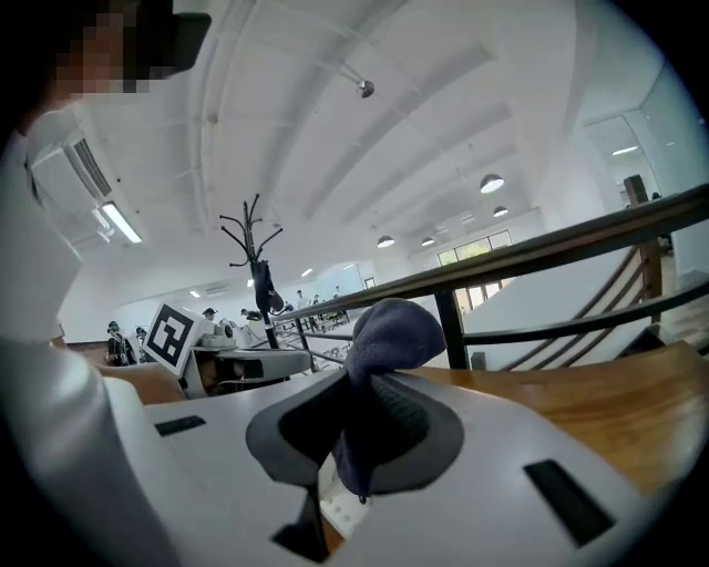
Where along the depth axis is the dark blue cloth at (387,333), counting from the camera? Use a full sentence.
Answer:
The distance from the camera to the dark blue cloth at (387,333) is 0.3 ft.
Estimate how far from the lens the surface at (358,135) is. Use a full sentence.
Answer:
The photo places the surface at (358,135) at a depth of 9.4 ft.
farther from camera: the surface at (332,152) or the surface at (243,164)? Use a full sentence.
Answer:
Comparing the surface at (243,164) and the surface at (332,152), the more distant object is the surface at (332,152).
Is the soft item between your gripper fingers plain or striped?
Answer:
Plain
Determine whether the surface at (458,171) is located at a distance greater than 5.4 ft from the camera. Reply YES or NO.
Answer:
YES.
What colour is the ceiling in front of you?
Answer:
The ceiling is white.
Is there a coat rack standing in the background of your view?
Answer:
Yes, a dark coat rack is standing in the background.
